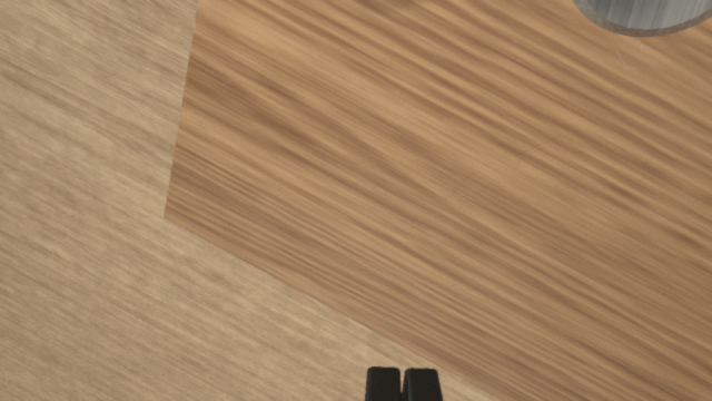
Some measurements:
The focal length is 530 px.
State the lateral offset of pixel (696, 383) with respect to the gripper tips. Looks like 26.4 centimeters right.
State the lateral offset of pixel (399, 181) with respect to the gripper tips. Looks like 2.0 centimeters right.
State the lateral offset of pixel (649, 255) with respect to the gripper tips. Looks like 19.2 centimeters right.
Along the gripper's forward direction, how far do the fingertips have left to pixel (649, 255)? Looks like 21.6 centimeters.
